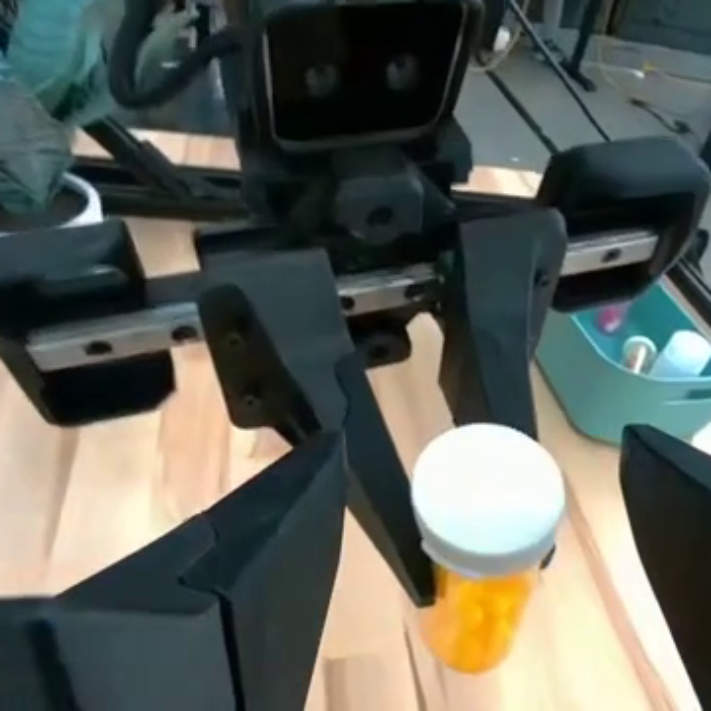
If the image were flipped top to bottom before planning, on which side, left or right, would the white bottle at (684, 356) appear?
Right.
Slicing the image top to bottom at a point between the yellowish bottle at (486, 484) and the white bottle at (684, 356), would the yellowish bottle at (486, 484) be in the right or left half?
Left.
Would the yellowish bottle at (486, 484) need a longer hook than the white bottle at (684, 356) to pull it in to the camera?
No.
